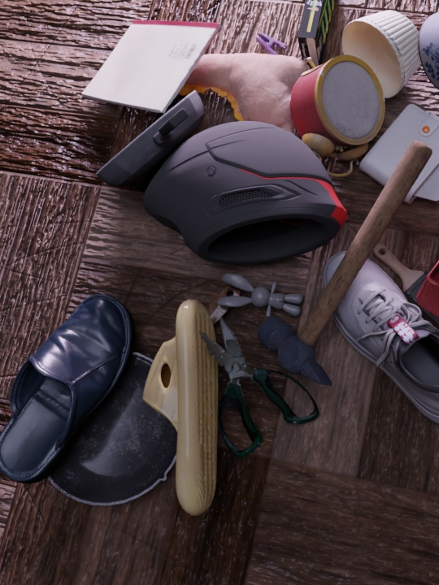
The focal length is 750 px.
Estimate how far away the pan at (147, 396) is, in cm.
99.8
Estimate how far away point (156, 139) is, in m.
0.916
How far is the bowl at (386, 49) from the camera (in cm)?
102.5
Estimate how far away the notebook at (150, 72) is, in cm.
107.7
